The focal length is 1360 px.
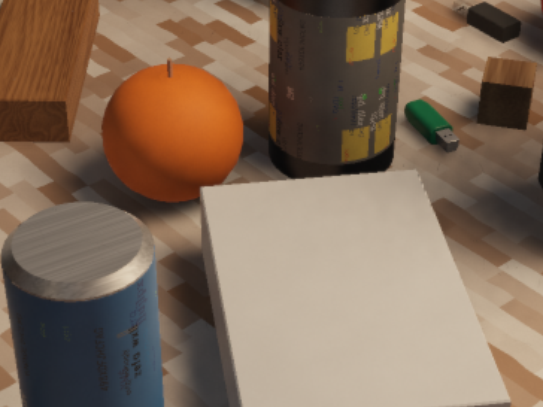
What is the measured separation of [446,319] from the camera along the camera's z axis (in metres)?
0.579

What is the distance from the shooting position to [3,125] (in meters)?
0.750

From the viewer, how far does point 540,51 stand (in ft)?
2.755

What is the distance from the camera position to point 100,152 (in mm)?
749

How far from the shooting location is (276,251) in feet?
2.021

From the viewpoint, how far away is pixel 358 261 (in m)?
0.610

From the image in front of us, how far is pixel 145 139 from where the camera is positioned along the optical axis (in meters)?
0.670

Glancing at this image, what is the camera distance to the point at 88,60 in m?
0.825
